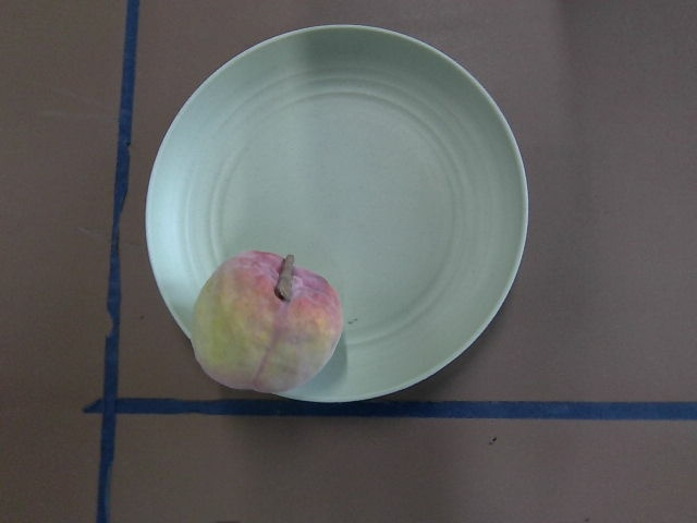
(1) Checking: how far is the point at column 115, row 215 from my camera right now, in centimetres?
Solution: about 34.9cm
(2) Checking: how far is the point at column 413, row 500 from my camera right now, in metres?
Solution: about 0.299m
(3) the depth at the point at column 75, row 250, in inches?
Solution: about 13.8in
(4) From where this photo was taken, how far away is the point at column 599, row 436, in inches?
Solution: about 11.4in
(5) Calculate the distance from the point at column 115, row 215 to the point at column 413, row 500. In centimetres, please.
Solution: about 26.9cm
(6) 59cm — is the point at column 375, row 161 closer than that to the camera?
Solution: yep
